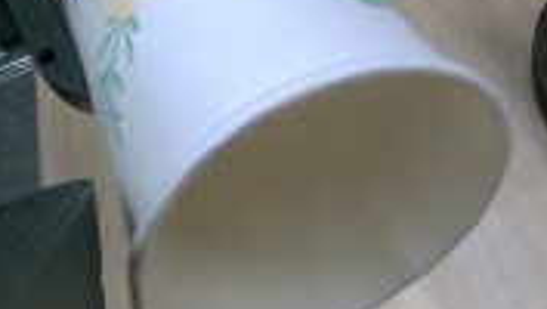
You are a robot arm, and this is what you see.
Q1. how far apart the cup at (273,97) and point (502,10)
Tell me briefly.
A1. Straight line: 22.0cm.

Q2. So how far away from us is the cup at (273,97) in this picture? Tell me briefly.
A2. Close to 8.0cm.

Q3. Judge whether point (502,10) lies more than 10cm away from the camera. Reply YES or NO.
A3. YES.

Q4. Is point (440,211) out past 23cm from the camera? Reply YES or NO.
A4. NO.

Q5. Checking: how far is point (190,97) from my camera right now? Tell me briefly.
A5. Roughly 8.7cm from the viewpoint.

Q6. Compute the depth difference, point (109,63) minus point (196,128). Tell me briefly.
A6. Roughly 2.4cm farther from the camera.

